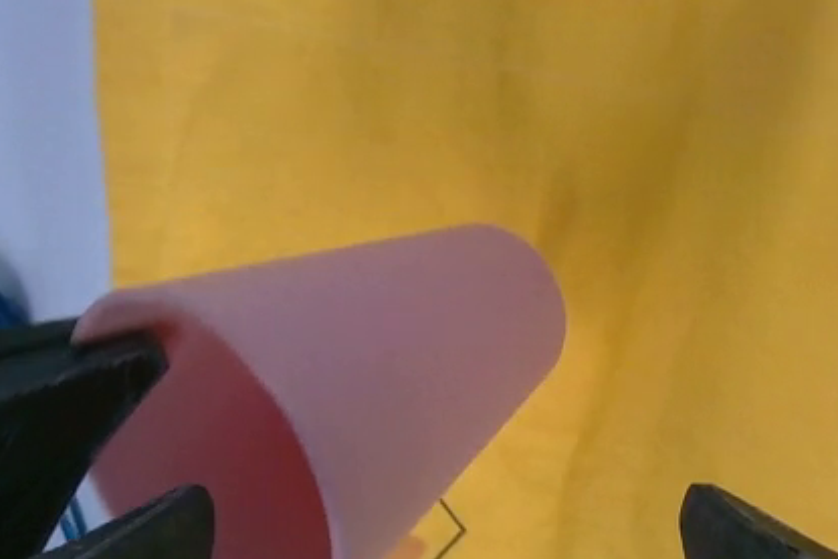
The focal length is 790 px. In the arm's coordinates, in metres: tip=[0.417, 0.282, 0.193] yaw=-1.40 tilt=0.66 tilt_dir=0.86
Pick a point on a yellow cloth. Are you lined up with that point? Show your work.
Yellow cloth: at (816, 204)
Where the gripper would land if lowered vertically: (655, 287)
Offset right in the picture ~ 0.050 m
Offset up in the picture ~ 0.034 m
Picture right, in the arm's axes = (cos(yaw), sin(yaw)) = (cos(-1.40), sin(-1.40)) = (0.170, -0.985)
Picture up, in the arm's axes = (-sin(yaw), cos(yaw)) = (0.985, 0.170)
Move = offset right * picture right + offset up * picture up = 0.050 * (0.170, -0.985) + 0.034 * (0.985, 0.170) = (0.042, -0.043) m
New position = tip + move = (0.417, 0.282) + (0.042, -0.043) = (0.459, 0.239) m
Length of the move = sqrt(0.042**2 + (-0.043)**2) = 0.060 m
Lined up (within 0.02 m)? 0.060 >= 0.02, so no
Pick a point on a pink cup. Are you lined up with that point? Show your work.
Pink cup: at (336, 382)
Where the gripper would land if lowered vertically: (655, 287)
Offset right in the picture ~ -0.029 m
Offset up in the picture ~ 0.014 m (measured parallel to the ground, though from here the point appears below the landing spot)
Picture right, in the arm's axes = (cos(yaw), sin(yaw)) = (cos(-1.40), sin(-1.40)) = (0.170, -0.985)
Picture up, in the arm's axes = (-sin(yaw), cos(yaw)) = (0.985, 0.170)
Move = offset right * picture right + offset up * picture up = -0.029 * (0.170, -0.985) + 0.014 * (0.985, 0.170) = (0.009, 0.031) m
New position = tip + move = (0.417, 0.282) + (0.009, 0.031) = (0.426, 0.313) m
Length of the move = sqrt(0.009**2 + 0.031**2) = 0.032 m
Lined up (within 0.02 m)? 0.032 >= 0.02, so no
